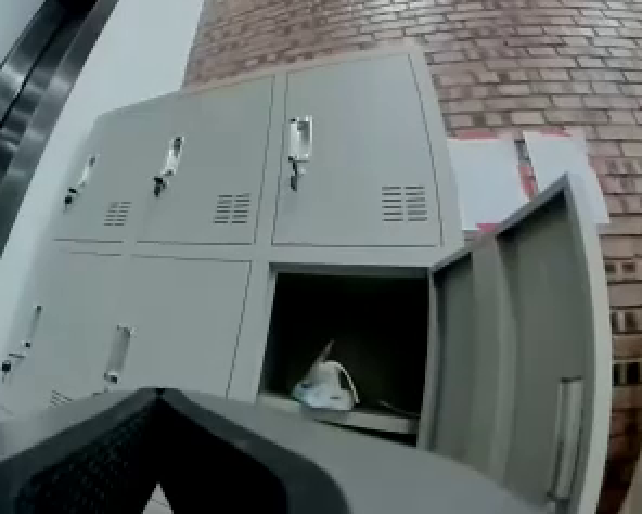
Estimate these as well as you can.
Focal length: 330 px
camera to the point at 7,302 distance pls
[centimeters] 53.1 cm
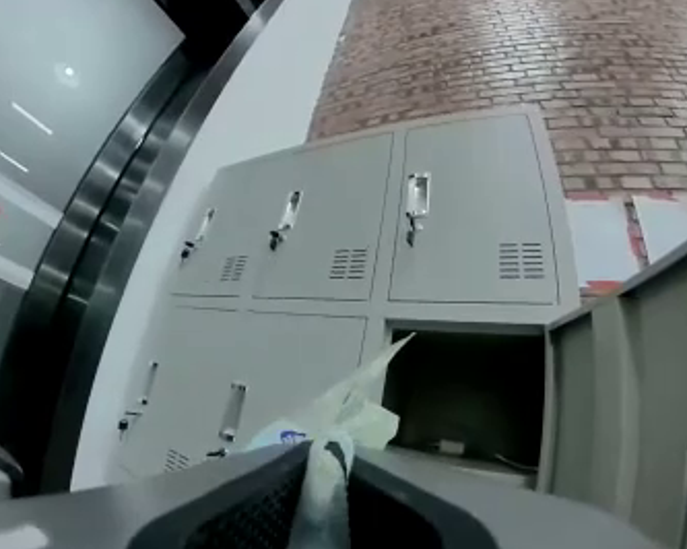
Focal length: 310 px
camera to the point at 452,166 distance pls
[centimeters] 58.0 cm
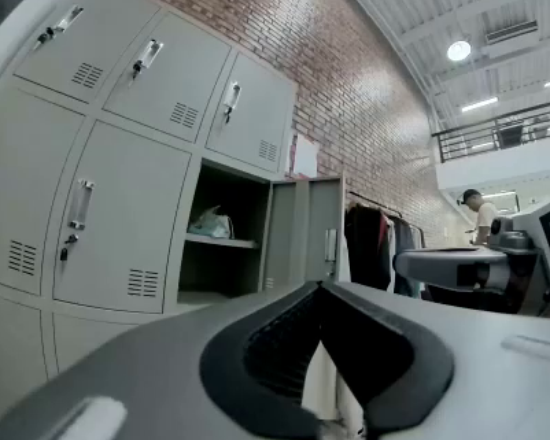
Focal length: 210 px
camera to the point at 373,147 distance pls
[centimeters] 200.6 cm
